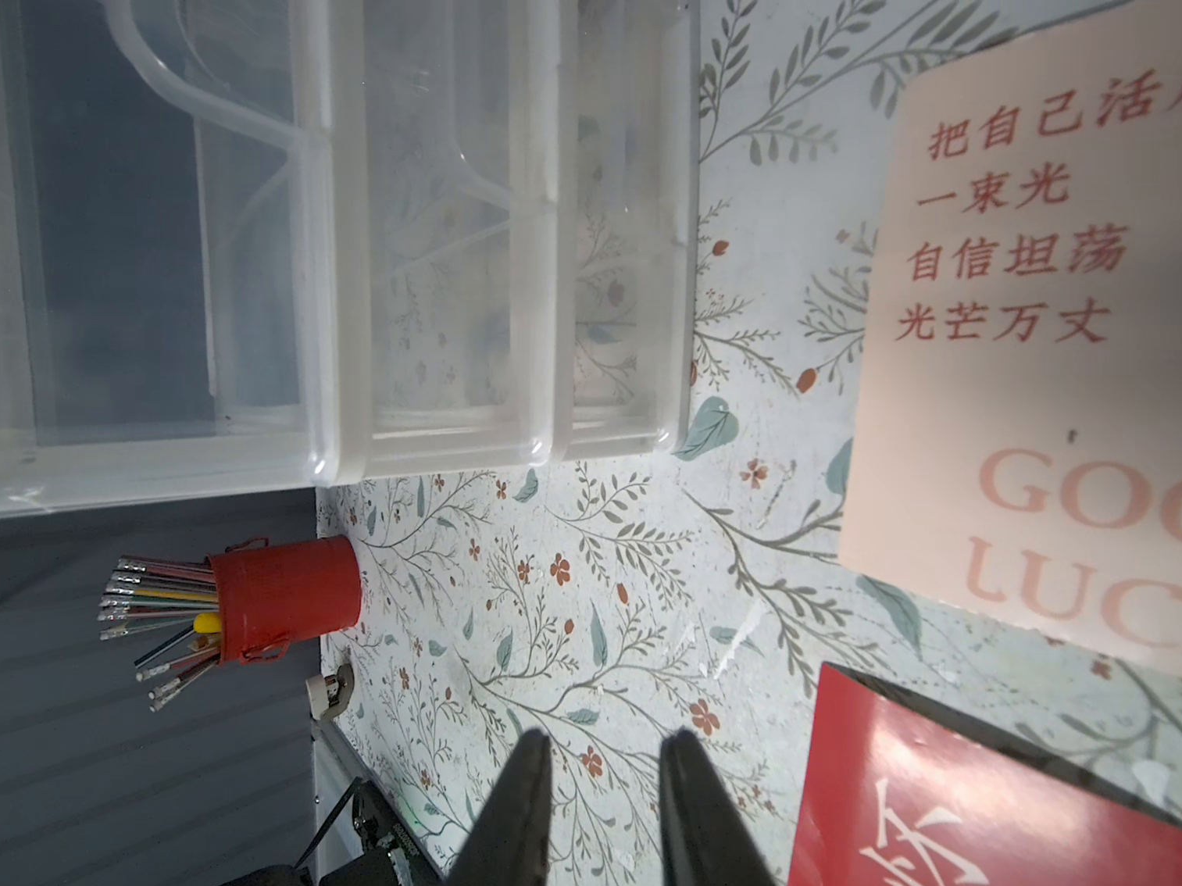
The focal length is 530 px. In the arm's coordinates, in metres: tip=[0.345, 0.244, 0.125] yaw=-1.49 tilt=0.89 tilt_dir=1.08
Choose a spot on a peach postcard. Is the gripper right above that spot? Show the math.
Peach postcard: pixel (1103, 326)
Spot straight below the gripper: (865, 620)
Gap right in the image ≈ 0.056 m
Gap up in the image ≈ 0.082 m
Image right, in the arm's axes = (cos(yaw), sin(yaw)) = (cos(-1.49), sin(-1.49)) = (0.081, -0.997)
Image up, in the arm's axes = (-sin(yaw), cos(yaw)) = (0.997, 0.081)
Move = gap right × image right + gap up × image up = 0.056 × (0.081, -0.997) + 0.082 × (0.997, 0.081) = (0.086, -0.049) m
New position = tip + move = (0.345, 0.244) + (0.086, -0.049) = (0.431, 0.195) m
Length of the move = √(0.086² + (-0.049)²) = 0.099 m
Lined up (within 0.02 m)? 0.099 ≥ 0.02, so no
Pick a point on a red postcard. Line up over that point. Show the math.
Red postcard: pixel (981, 827)
Spot straight below the gripper: (865, 620)
Gap right in the image ≈ 0.033 m
Gap up in the image ≈ -0.050 m
Image right, in the arm's axes = (cos(yaw), sin(yaw)) = (cos(-1.49), sin(-1.49)) = (0.081, -0.997)
Image up, in the arm's axes = (-sin(yaw), cos(yaw)) = (0.997, 0.081)
Move = gap right × image right + gap up × image up = 0.033 × (0.081, -0.997) + (-0.050) × (0.997, 0.081) = (-0.047, -0.037) m
New position = tip + move = (0.345, 0.244) + (-0.047, -0.037) = (0.298, 0.207) m
Length of the move = √((-0.047)² + (-0.037)²) = 0.060 m
Already lined up (within 0.02 m)? 0.060 ≥ 0.02, so no
